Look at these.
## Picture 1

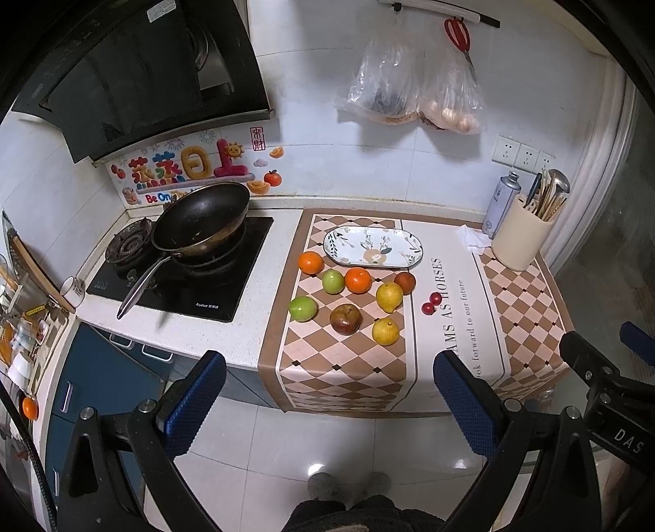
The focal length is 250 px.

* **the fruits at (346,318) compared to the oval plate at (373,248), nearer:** The fruits.
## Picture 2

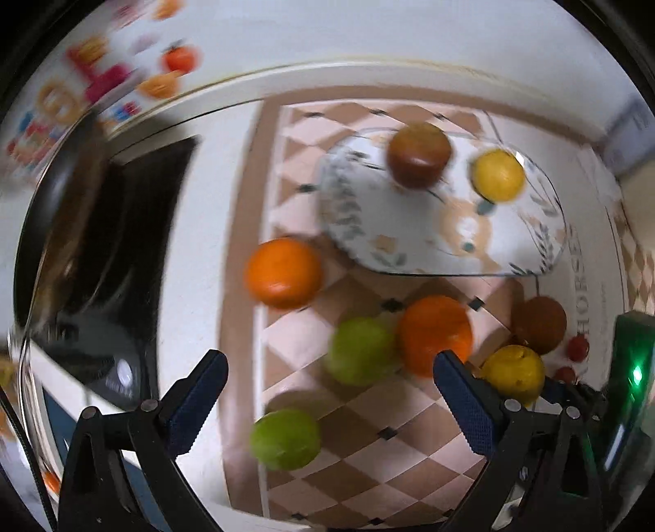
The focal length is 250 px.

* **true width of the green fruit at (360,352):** 5.2 centimetres.
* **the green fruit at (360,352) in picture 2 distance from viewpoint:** 16.2 centimetres.
